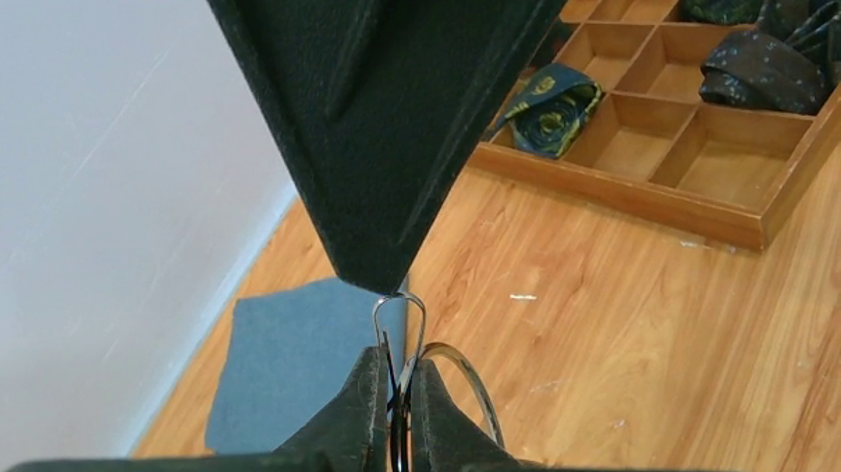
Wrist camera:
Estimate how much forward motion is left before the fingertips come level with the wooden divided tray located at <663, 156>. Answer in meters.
0.29 meters
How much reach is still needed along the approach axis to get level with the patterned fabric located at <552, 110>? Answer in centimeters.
40 centimeters
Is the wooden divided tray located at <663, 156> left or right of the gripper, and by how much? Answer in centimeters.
right: 20 centimeters
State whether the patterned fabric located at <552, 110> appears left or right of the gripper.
right
